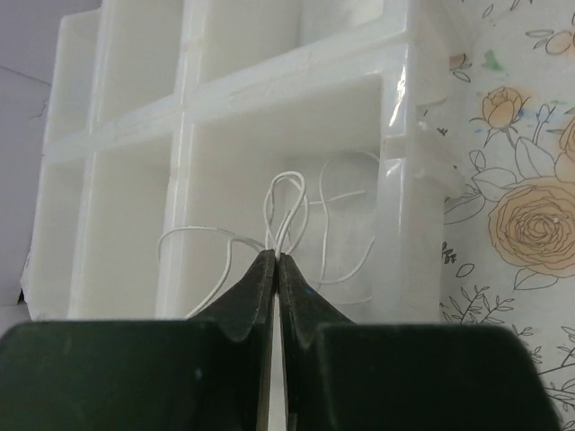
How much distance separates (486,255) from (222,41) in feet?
0.570

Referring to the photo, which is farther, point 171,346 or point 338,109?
point 338,109

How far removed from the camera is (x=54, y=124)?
0.342 metres

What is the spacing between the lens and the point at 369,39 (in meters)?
0.119

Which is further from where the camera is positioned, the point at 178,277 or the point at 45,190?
the point at 45,190

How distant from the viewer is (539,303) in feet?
0.474

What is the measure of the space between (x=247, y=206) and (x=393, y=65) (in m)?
0.121

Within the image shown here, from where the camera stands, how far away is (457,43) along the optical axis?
176 millimetres

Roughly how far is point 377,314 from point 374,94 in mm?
75

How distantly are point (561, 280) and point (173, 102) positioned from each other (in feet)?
0.664

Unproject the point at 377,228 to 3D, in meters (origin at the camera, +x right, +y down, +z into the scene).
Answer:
(0.031, 0.003, 0.111)

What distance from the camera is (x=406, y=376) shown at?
31 mm

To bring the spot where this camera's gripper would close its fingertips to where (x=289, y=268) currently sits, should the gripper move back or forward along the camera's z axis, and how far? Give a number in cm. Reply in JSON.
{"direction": "back", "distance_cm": 2.9}

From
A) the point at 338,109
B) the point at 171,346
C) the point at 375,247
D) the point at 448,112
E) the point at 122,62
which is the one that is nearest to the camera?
the point at 171,346

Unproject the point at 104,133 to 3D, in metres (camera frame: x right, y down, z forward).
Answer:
(-0.127, -0.062, 0.253)

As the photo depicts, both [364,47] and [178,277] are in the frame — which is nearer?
[364,47]

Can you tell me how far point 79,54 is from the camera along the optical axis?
356 mm

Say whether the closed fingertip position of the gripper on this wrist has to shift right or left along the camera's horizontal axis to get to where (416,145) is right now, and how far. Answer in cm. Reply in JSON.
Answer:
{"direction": "right", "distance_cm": 4.4}

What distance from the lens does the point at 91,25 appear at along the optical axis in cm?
36.3

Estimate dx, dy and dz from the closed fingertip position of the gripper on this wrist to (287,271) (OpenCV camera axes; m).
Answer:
(0.004, 0.000, -0.032)

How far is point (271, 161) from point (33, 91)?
47.6 centimetres

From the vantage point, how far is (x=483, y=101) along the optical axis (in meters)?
0.166

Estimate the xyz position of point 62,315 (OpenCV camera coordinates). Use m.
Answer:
(-0.216, 0.096, 0.346)

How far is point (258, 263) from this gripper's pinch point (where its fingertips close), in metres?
0.023

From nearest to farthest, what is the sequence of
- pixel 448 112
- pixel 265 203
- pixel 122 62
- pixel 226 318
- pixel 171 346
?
pixel 171 346
pixel 226 318
pixel 448 112
pixel 265 203
pixel 122 62

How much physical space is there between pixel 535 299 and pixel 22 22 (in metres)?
0.623

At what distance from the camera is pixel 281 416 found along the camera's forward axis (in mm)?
180
